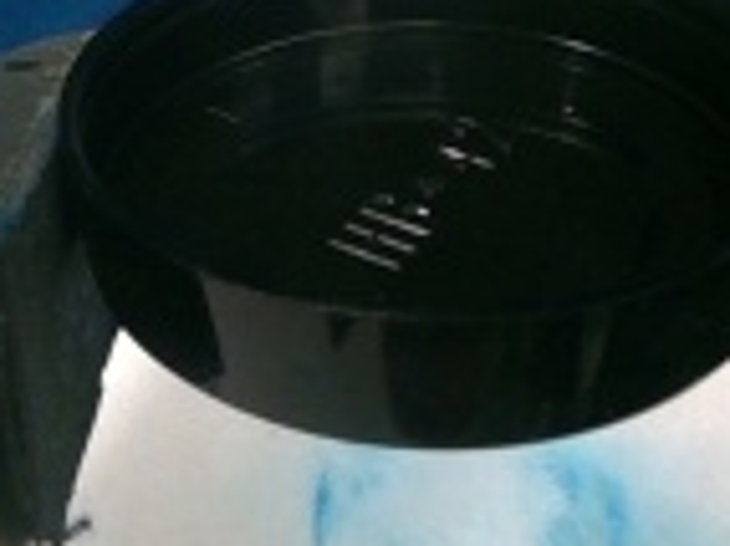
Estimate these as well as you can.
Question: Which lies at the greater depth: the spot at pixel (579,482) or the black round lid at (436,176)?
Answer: The spot at pixel (579,482)

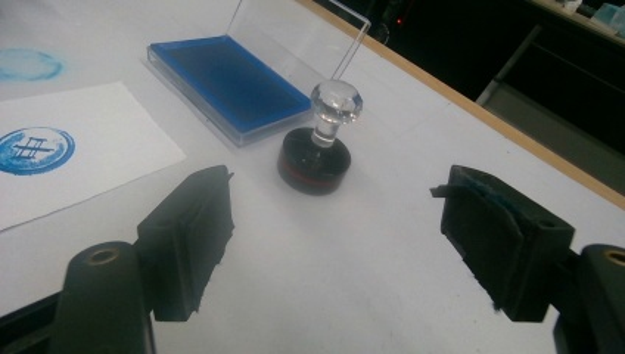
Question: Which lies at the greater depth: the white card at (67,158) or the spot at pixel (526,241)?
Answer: The white card at (67,158)

